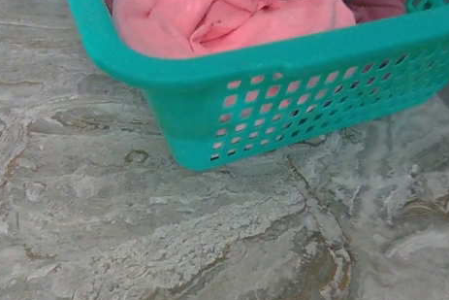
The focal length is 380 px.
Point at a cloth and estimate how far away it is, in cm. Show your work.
Position in the image: (188, 5)
Opposite edges: (112, 7), (346, 7)
Size in pixels = 346 - 112 = 234 px
Actual size: about 15.8 cm
Depth = focal length * actual size / size in pixels = 380 * 15.8 / 234 = 25.7 cm
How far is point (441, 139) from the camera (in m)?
0.26
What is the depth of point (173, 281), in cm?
19.4
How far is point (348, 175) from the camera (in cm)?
24.0
